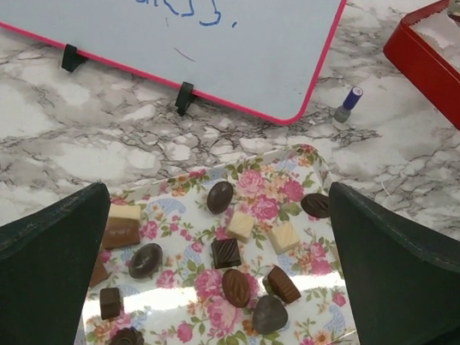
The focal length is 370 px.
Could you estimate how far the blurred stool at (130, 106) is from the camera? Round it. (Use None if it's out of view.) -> None
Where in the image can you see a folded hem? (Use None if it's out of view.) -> None
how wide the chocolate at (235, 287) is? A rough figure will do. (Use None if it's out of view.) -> 26 millimetres.
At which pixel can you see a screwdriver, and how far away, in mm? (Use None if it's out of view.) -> None
